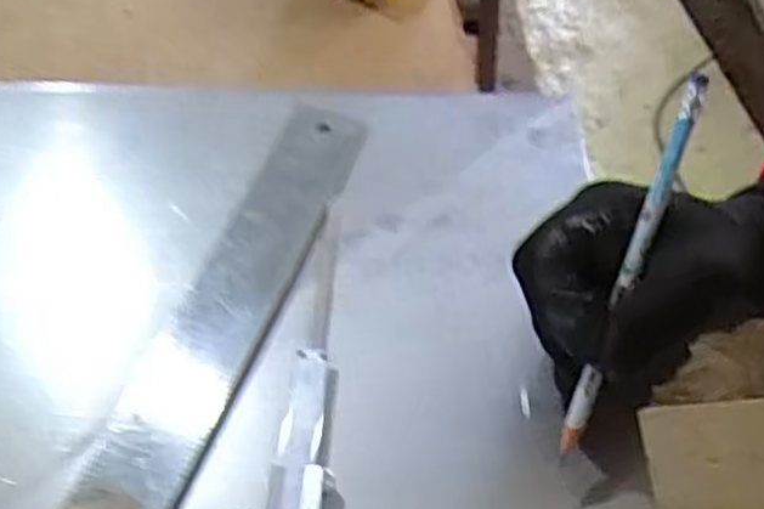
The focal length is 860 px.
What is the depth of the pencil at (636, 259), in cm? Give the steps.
Edges: (701, 73), (562, 456)
Physical size across the line of sight ≈ 16.4 cm
Apparent size = sqrt((701 - 562)^2 + (456 - 73)^2) = 407 px
Depth = focal length * physical size / apparent size = 860 * 16.4 / 407 = 34.7 cm
